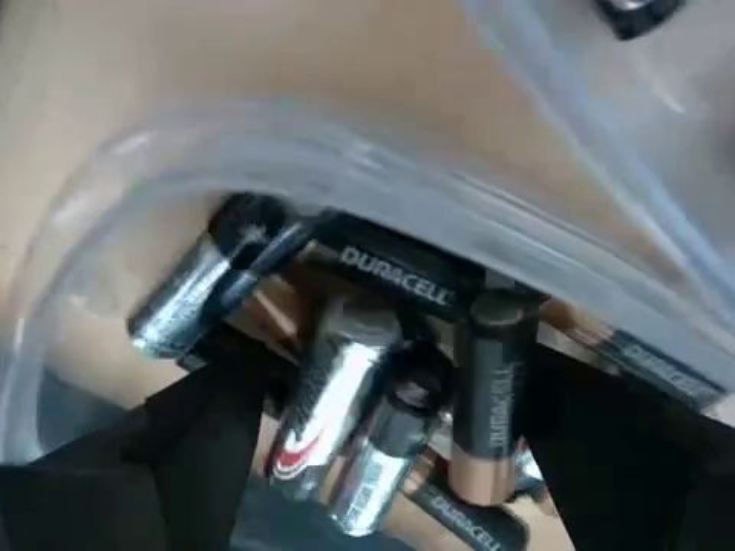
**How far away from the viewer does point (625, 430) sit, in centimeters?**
7.1cm

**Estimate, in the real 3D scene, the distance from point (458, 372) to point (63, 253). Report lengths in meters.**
0.089m

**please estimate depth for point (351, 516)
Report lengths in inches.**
4.1in

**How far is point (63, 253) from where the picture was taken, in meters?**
0.107m

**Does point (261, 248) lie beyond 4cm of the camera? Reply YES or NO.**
YES

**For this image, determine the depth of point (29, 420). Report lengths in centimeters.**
12.5cm

